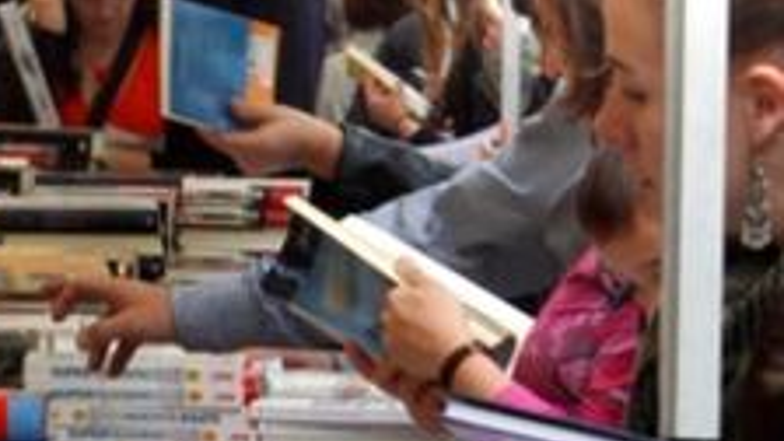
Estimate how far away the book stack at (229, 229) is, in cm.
608.2
